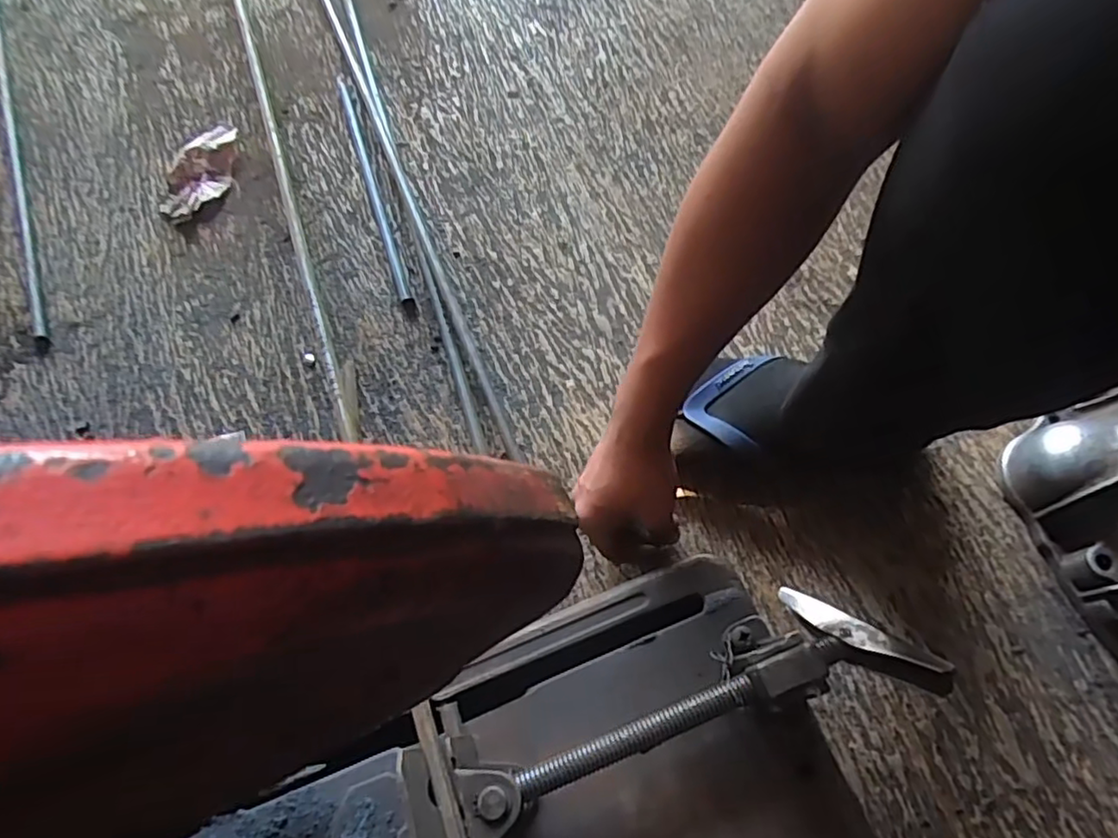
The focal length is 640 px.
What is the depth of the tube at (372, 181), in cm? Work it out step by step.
Edges: (338, 75), (412, 316)
Physical size ≈ 28.2 cm
Size in the image = √((412 - 338)² + (316 - 75)²) = 252 px
Depth = focal length × physical size / size in the image = 640 × 28.2 / 252 = 71.6 cm
